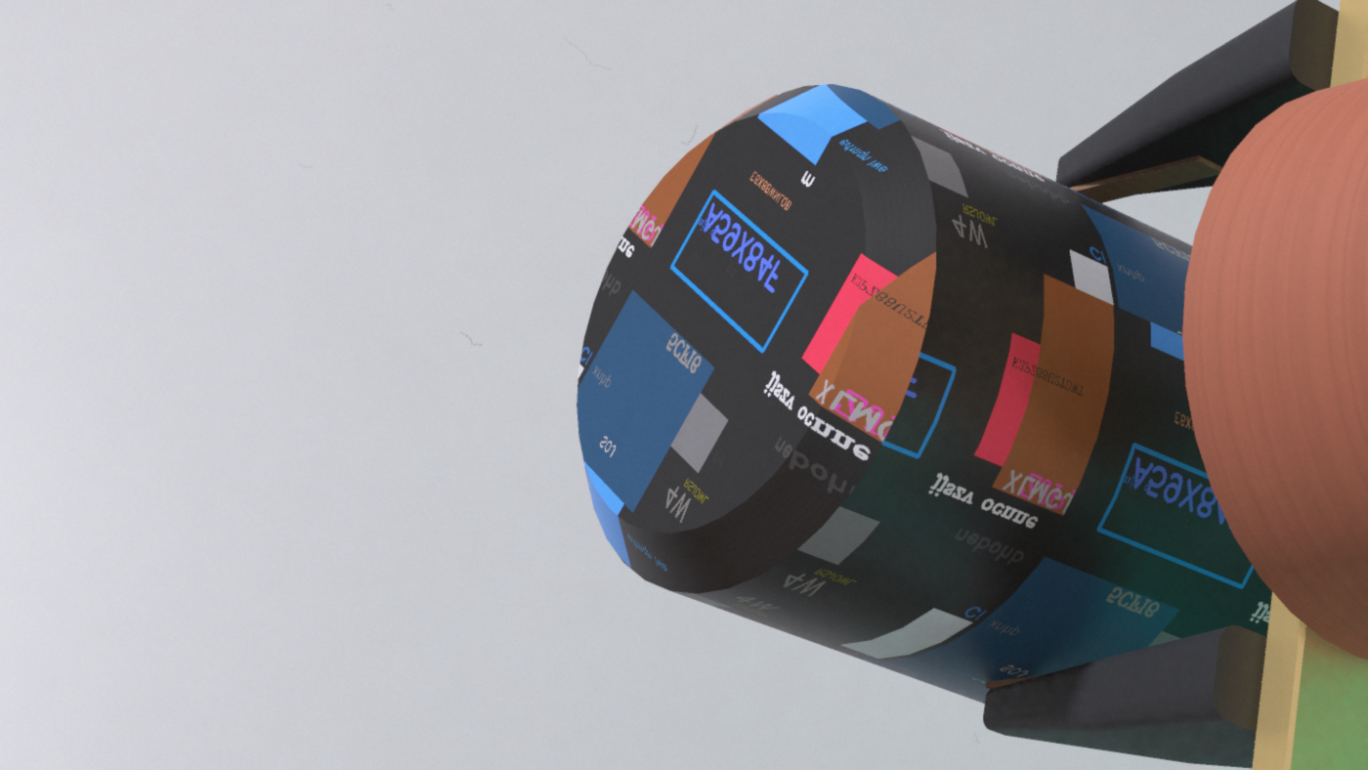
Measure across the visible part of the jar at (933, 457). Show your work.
Real size ~ 6.5 cm
Endpoints: (862, 658), (1036, 173)
Apparent size = sqrt((1036 - 862)**2 + (658 - 173)**2) = 515 px
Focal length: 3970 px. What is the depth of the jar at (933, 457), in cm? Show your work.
Distance = focal length * real size / apparent size = 3970 * 6.5 / 515 = 50.1 cm
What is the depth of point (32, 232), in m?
1.377
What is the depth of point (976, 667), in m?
0.506
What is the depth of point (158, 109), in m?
1.396
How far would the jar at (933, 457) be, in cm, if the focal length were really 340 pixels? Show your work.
Distance = focal length * real size / apparent size = 340 * 6.5 / 515 = 4.3 cm
